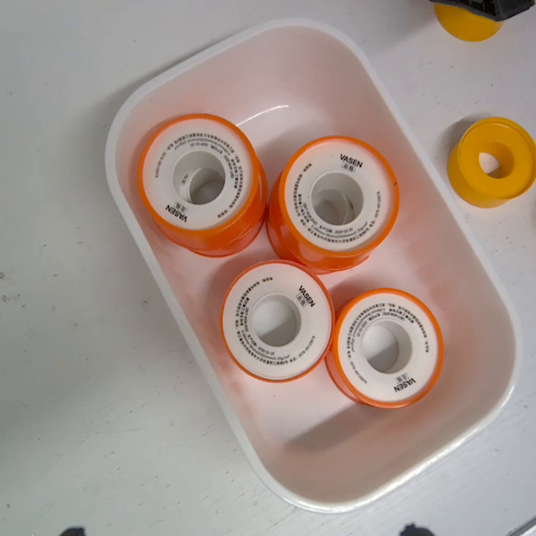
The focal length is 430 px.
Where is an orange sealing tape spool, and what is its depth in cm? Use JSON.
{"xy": [199, 165], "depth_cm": 25.8}
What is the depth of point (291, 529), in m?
0.277
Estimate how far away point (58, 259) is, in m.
0.291
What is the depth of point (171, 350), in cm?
28.7
